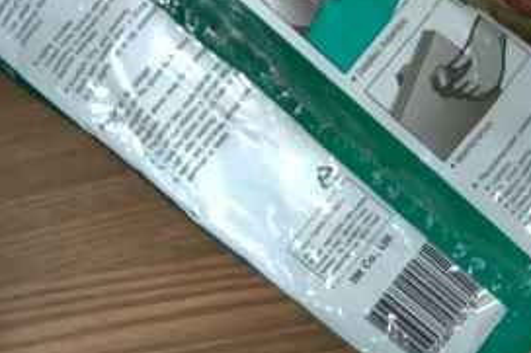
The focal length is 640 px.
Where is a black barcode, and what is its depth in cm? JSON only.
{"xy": [424, 305], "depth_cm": 23.1}
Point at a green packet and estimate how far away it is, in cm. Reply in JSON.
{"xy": [412, 168], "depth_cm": 22.4}
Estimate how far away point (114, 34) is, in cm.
21.8
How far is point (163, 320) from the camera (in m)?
0.250
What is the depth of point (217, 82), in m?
0.218
